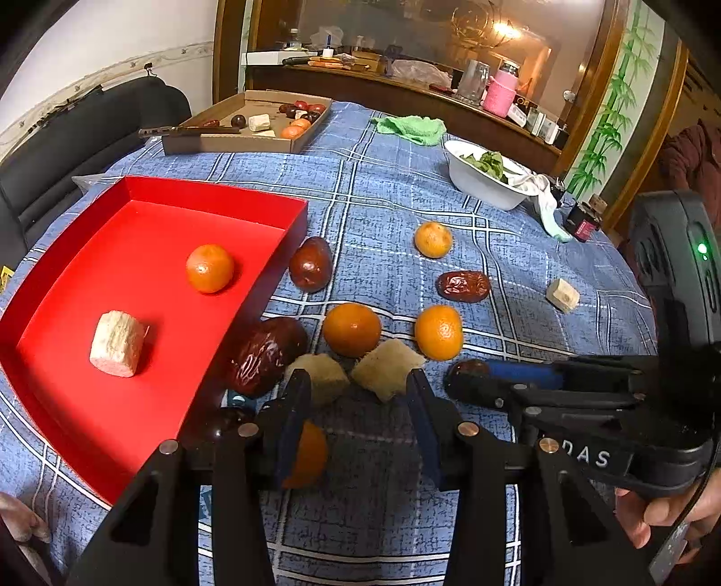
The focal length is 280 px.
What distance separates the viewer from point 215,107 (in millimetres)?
362

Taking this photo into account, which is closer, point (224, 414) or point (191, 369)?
point (224, 414)

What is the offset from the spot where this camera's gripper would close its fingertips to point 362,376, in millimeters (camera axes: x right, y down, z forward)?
(2, 3, 13)

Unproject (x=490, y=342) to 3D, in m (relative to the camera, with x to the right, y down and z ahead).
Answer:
(0.101, 0.030, 0.196)

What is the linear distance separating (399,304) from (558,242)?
29.9cm

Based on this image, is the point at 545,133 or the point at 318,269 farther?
the point at 545,133

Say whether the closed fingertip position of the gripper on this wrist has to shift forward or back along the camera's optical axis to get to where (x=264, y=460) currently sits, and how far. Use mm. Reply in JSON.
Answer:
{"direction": "back", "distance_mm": 64}

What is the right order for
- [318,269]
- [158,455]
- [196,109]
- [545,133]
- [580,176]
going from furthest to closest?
1. [196,109]
2. [580,176]
3. [545,133]
4. [318,269]
5. [158,455]

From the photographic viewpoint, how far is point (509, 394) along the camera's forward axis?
4.45 inches

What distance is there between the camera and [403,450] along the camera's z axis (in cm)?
13.7

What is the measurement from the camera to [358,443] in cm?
13.6

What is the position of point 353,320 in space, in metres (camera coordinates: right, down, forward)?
(-0.003, 0.009, 0.153)

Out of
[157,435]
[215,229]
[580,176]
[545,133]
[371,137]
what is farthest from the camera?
[580,176]

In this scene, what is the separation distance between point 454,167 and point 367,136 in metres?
0.191

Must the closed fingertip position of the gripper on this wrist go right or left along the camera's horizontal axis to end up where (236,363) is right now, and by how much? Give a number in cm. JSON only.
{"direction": "left", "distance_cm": 6.2}

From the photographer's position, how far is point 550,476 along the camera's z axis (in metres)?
0.049

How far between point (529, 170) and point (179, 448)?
0.730 m

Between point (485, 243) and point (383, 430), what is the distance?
0.231 metres

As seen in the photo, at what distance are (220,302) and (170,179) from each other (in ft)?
0.494

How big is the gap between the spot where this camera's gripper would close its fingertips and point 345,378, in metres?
0.013

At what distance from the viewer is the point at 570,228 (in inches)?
14.85

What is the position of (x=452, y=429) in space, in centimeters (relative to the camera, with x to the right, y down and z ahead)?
(2.9, 4.0, 7.8)

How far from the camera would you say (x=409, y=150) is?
0.417 m

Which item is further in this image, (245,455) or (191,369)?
(191,369)

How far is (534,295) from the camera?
9.54 inches

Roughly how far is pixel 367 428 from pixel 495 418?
0.289ft

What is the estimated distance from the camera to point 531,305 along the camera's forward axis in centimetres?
23.5
